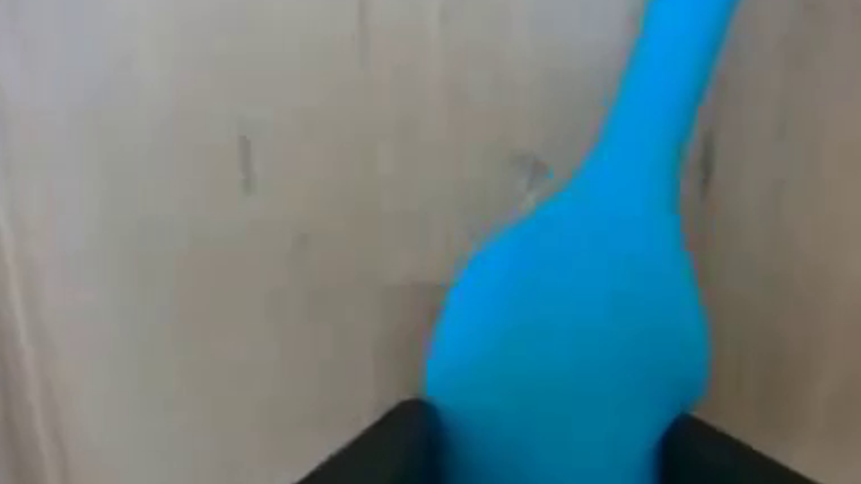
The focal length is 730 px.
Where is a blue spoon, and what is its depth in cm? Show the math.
Pixel: (570, 338)
Endpoints: (484, 248), (699, 301)
Span in pixels = sqrt((699 - 484)**2 + (301 - 248)**2) = 221 px
True span ~ 2.9 cm
Depth = focal length * true span / span in pixels = 730 * 2.9 / 221 = 9.6 cm
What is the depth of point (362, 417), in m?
0.107
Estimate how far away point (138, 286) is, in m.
0.102
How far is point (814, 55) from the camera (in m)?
0.097
